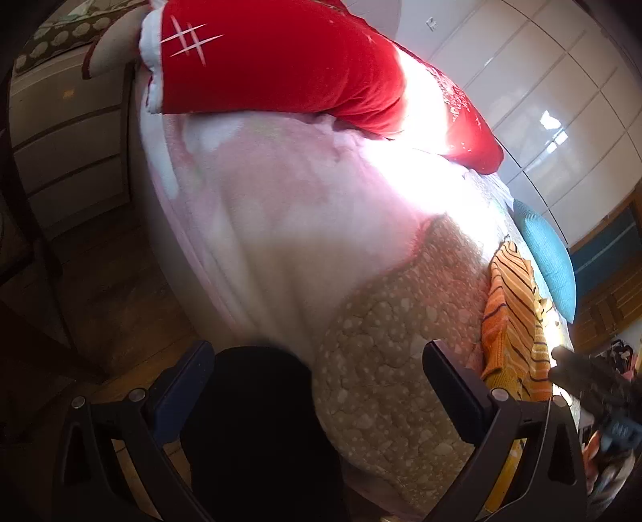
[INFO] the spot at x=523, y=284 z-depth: 30 centimeters
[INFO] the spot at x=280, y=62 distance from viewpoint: 13 centimeters
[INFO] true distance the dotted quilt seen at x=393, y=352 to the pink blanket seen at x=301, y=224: 10 centimeters
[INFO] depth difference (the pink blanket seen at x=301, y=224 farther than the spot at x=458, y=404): 9 centimeters
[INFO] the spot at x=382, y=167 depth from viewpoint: 28 centimeters
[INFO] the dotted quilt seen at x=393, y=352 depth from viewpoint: 15 centimeters
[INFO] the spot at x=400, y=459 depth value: 14 centimeters
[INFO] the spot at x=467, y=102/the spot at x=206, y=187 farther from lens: the spot at x=467, y=102
